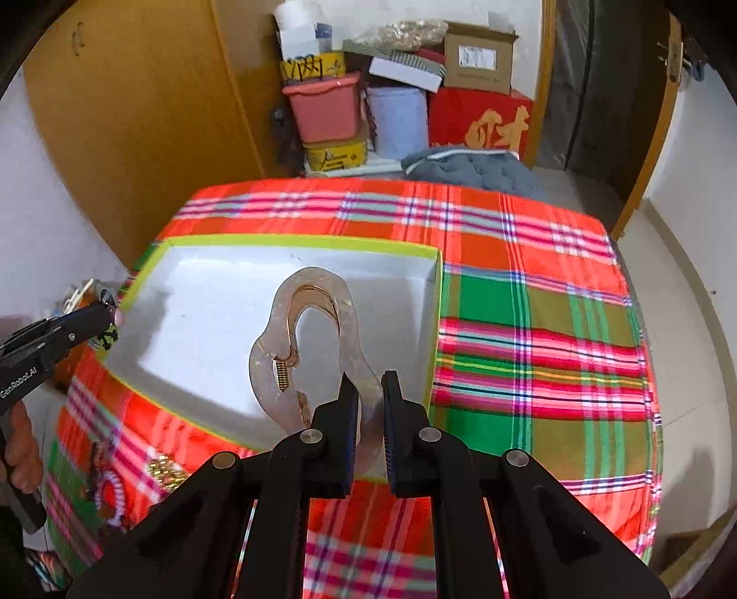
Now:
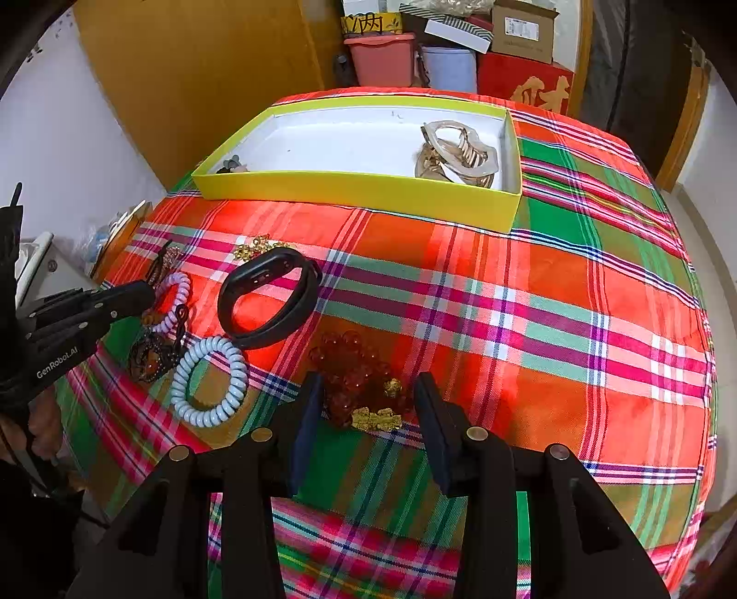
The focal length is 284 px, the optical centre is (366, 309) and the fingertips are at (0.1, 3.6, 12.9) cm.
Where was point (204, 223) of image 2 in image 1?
[120, 412]
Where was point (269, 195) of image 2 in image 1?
[164, 403]
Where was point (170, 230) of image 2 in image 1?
[96, 404]
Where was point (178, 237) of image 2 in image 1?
[103, 419]
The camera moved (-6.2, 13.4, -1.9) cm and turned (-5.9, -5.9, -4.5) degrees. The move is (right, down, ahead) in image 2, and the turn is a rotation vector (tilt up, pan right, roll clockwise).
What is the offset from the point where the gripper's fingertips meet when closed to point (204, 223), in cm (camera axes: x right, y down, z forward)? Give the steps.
Match in image 1: (120, 412)
Lens distortion: too large to triangulate
Estimated depth ≈ 22.0 cm
Right of the camera ≈ -14.8 cm
Down from the camera ≈ -7.8 cm
From the fingertips = (right, down, depth) - fingertips = (-14.8, -7.8, 22.0) - (0.1, 3.6, 12.9) = (-14.9, -11.4, 9.1) cm
Between the fingers? no
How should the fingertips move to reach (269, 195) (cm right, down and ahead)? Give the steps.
Match in image 1: (164, 403)
Lens distortion: too large to triangulate
Estimated depth ≈ 20.9 cm
Right of the camera ≈ -8.0 cm
Down from the camera ≈ -9.4 cm
From the fingertips = (right, down, depth) - fingertips = (-8.0, -9.4, 20.9) - (0.1, 3.6, 12.9) = (-8.1, -13.0, 8.0) cm
Between the fingers? no
